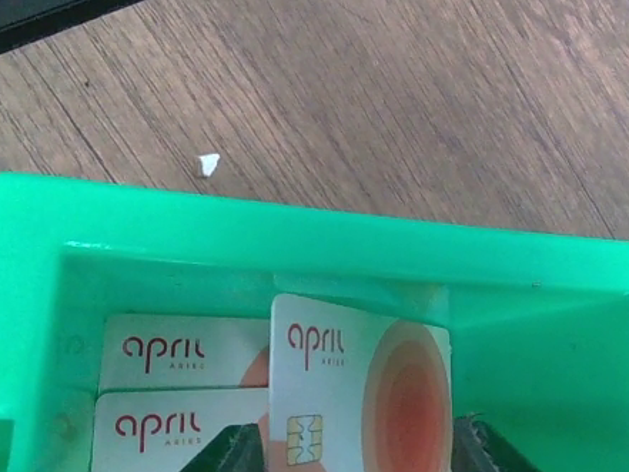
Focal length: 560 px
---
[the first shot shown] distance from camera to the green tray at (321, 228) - 0.09 meters
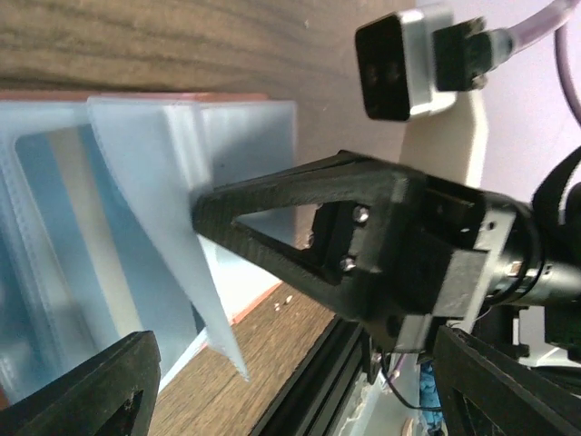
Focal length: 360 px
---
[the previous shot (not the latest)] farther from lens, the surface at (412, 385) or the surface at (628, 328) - the surface at (412, 385)
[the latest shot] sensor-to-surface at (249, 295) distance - 0.17 meters
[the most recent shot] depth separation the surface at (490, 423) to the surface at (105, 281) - 0.03 meters
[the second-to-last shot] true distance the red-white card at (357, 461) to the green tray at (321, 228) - 0.06 meters
